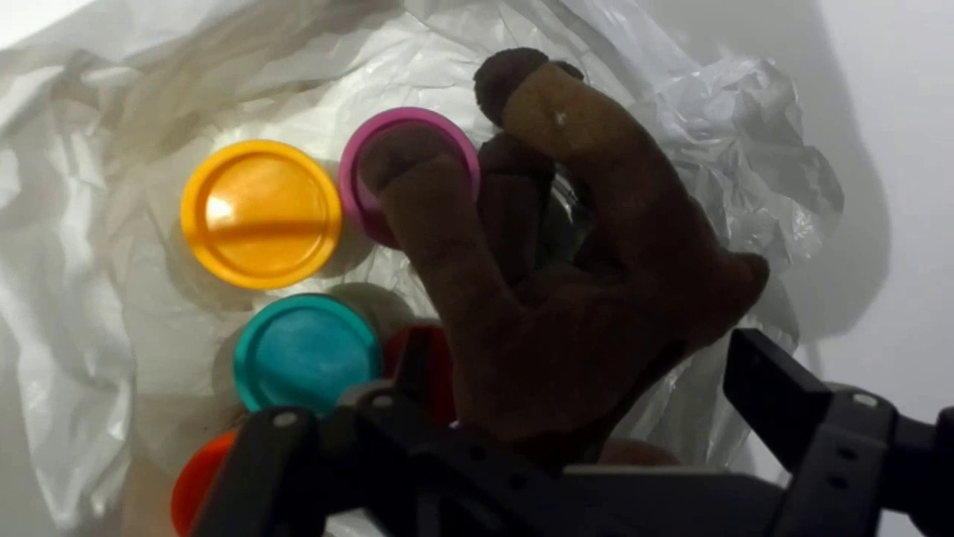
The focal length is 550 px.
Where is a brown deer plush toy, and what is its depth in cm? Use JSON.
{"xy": [571, 333], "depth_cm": 16.1}
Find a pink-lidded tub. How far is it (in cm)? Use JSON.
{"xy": [359, 202], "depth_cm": 19.0}
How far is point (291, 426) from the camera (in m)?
0.104
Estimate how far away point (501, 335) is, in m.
0.158
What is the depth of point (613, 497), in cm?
9.0
